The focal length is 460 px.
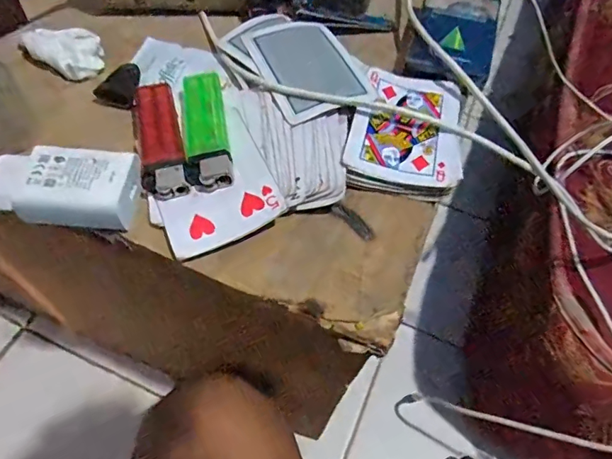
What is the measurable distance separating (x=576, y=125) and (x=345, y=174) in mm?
418

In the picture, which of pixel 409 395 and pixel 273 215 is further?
pixel 409 395

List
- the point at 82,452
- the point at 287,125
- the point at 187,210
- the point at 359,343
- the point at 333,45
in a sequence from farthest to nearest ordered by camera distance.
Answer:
the point at 82,452
the point at 333,45
the point at 287,125
the point at 187,210
the point at 359,343

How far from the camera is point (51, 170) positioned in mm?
232

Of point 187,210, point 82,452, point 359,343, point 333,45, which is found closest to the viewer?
point 359,343

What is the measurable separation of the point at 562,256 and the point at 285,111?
0.275 meters

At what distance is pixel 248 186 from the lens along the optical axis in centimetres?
24.6

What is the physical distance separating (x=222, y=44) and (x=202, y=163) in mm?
108

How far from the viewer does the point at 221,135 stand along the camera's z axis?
26.3cm

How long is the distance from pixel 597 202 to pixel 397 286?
326mm

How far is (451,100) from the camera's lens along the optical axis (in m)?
0.294

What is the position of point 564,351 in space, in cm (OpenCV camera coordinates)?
(20.8, 9.8, 37.1)

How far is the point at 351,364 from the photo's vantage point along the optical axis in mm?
539

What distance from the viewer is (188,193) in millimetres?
249

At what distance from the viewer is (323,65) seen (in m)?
0.300

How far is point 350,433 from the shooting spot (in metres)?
0.507

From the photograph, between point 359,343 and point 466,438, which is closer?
point 359,343

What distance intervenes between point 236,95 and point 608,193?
0.384 meters

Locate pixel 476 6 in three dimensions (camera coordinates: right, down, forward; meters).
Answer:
(0.121, -0.158, 0.327)

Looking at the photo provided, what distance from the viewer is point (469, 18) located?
31.7 centimetres

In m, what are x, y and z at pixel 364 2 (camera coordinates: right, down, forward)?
(0.042, -0.165, 0.335)

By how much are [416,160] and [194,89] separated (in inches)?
5.48

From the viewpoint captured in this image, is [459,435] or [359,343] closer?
[359,343]
